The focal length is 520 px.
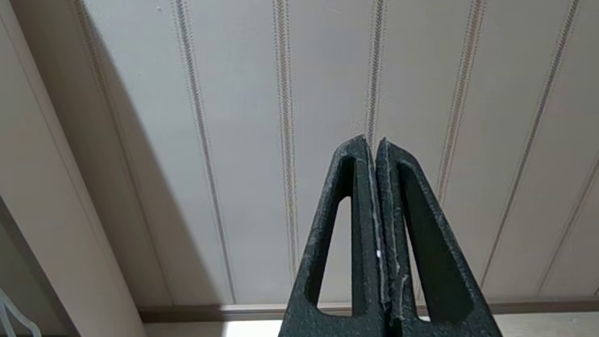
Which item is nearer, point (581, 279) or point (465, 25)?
point (465, 25)

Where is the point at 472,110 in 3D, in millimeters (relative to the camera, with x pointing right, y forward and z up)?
(228, 668, 77)

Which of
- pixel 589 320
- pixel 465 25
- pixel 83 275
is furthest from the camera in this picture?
pixel 589 320

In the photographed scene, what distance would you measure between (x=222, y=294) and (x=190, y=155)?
13.18 inches

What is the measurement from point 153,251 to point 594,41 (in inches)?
28.74

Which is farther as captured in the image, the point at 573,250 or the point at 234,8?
the point at 573,250

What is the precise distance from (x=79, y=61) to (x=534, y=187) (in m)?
0.65

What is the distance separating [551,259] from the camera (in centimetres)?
86.3

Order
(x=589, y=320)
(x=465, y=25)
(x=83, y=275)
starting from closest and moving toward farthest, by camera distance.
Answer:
(x=465, y=25), (x=83, y=275), (x=589, y=320)

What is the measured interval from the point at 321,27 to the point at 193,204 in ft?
1.18

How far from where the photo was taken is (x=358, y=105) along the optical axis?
67.3cm

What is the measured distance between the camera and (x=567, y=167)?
724 mm

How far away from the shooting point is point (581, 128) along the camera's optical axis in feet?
2.22

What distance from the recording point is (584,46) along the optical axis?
1.953 ft

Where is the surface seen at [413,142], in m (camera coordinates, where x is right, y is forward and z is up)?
(0.158, 0.709, 0.036)

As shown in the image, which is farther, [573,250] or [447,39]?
[573,250]

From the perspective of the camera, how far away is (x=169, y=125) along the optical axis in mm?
713

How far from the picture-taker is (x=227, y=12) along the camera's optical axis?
59.7cm

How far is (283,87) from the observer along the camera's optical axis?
66.2 cm

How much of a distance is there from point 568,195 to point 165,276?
689 mm

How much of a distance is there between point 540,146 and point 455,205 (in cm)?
15.6

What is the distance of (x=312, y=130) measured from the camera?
27.80 inches

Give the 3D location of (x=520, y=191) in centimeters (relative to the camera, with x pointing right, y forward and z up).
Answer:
(33.3, 76.0, -3.5)
